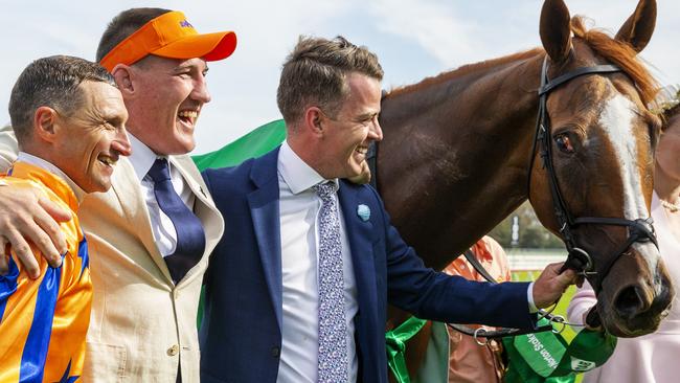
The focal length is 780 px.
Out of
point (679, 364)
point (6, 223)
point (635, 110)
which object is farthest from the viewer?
point (679, 364)

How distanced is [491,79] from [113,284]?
7.33ft

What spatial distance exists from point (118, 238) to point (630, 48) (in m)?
2.44

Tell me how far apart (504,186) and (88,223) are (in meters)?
2.11

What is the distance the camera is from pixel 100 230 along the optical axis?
2463 mm

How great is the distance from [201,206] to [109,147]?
0.58 metres

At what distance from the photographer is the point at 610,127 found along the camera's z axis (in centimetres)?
321

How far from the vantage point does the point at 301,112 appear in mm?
3070

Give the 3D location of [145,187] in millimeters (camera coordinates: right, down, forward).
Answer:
(-676, -13, 2715)

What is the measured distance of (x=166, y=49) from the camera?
2789 mm

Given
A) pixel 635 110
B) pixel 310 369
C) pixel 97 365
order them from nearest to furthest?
pixel 97 365, pixel 310 369, pixel 635 110

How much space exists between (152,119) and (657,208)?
9.50 feet

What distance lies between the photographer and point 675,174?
174 inches

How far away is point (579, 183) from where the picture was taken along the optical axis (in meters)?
3.29

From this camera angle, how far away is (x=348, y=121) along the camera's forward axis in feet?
9.82

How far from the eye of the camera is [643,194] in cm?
318

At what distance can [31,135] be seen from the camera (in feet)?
7.29

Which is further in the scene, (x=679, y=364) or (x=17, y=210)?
(x=679, y=364)

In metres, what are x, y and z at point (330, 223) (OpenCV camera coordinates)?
(-0.04, 0.12, 2.98)

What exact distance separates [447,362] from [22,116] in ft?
8.43

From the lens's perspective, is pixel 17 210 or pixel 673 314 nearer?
pixel 17 210

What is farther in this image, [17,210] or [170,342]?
[170,342]

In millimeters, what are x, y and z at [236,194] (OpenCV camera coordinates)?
(-397, 10, 2998)
